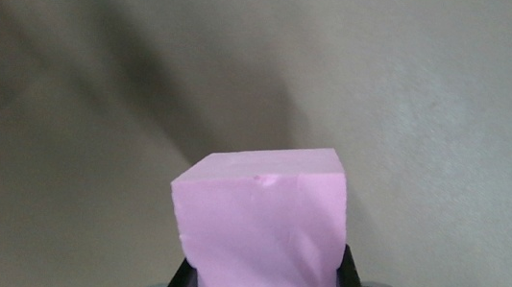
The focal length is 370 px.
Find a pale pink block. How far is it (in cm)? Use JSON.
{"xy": [261, 214], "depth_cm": 13.2}
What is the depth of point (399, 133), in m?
0.241
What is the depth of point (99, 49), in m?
0.242
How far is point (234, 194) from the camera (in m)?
0.130
